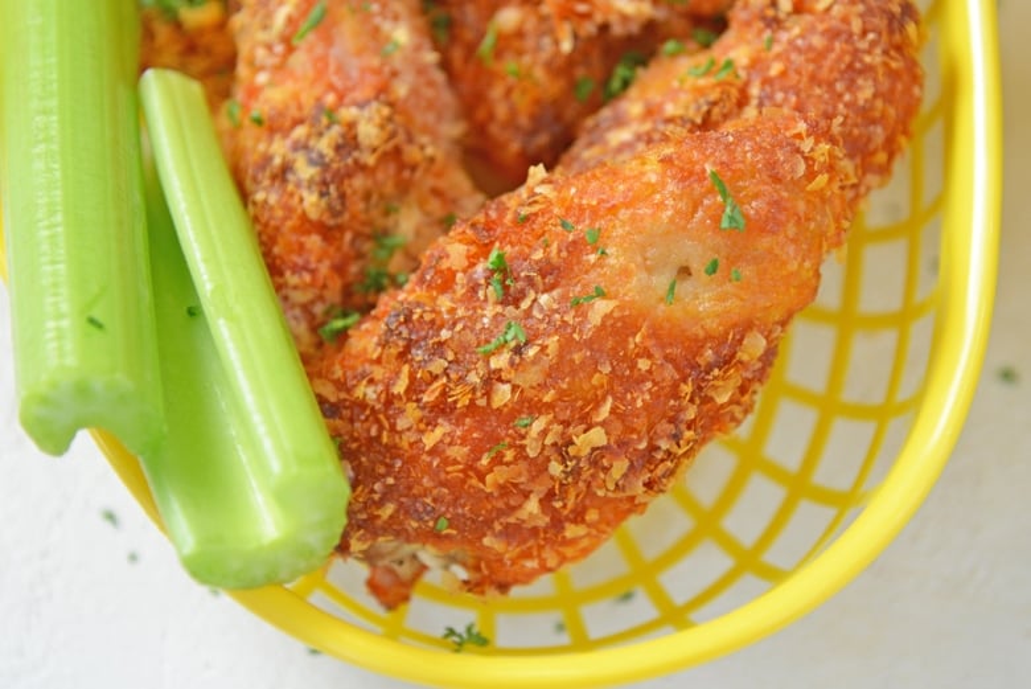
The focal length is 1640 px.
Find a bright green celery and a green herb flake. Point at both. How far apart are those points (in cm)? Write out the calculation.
Bright green celery: at (228, 376), depth ≈ 24.9 cm
Green herb flake: at (728, 205), depth ≈ 24.4 cm
Offset in the image plane ≈ 8.0 cm
Depth offset = 24.9 − 24.4 = 0.5 cm
Straight-line distance = √(offset in the image plane² + depth offset²) = √(8.0² + 0.5²) = 8.0 cm
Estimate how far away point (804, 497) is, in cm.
31.8
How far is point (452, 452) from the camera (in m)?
0.251
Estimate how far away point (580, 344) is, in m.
0.245
